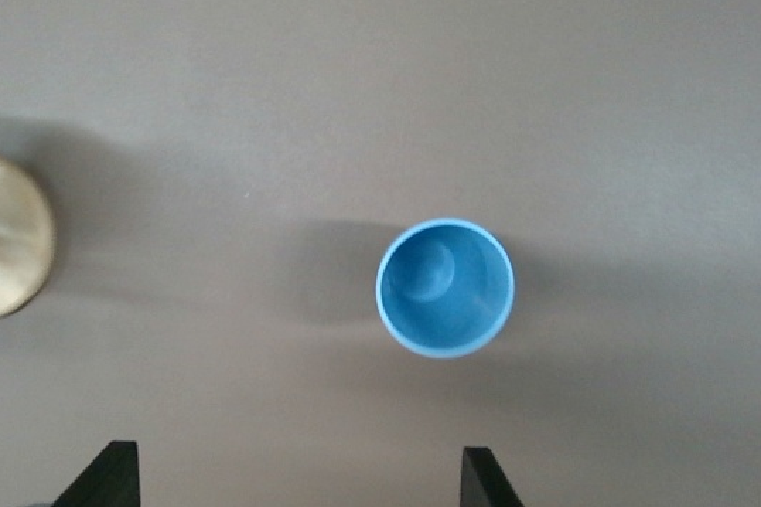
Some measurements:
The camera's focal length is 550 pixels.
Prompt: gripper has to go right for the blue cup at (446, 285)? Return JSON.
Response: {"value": true}

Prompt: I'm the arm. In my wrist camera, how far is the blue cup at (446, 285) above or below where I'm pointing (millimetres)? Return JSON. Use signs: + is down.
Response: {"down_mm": -28}

